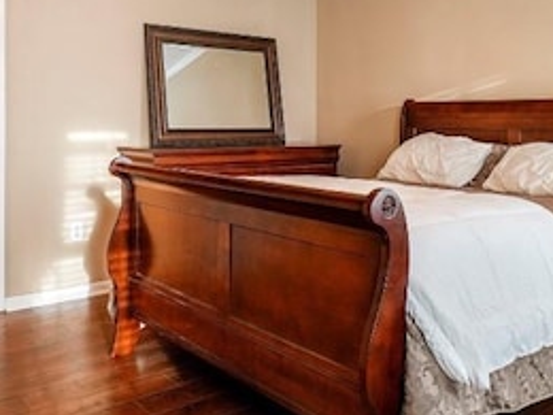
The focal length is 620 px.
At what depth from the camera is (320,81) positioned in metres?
5.19

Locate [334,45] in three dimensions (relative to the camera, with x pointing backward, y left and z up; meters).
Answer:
(-4.99, -0.48, 1.35)

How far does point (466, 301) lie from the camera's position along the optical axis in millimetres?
1974

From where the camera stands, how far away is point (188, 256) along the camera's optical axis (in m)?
2.75

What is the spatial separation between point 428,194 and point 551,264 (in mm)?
789

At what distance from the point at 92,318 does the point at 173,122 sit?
1.46 m

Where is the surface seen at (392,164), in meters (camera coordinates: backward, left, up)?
(-4.00, -0.75, 0.29)

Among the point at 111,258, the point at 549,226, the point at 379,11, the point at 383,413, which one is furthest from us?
the point at 379,11

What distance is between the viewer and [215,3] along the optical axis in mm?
4523

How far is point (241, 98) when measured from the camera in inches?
186

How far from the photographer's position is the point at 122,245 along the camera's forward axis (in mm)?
3128

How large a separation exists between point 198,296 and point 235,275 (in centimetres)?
31

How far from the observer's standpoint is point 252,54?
476 centimetres

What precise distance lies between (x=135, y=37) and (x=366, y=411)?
312 cm

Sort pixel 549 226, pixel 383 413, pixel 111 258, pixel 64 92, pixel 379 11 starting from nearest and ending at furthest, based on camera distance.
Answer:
pixel 383 413 < pixel 549 226 < pixel 111 258 < pixel 64 92 < pixel 379 11

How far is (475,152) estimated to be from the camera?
3647 mm

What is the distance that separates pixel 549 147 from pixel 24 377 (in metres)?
2.82

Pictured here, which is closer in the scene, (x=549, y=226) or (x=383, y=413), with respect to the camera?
(x=383, y=413)

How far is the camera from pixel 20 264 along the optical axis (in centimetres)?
383

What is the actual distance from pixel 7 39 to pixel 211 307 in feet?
7.25

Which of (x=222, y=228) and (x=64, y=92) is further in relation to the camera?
(x=64, y=92)

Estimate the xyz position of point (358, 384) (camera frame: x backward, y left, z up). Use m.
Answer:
(-1.89, -0.24, -0.51)
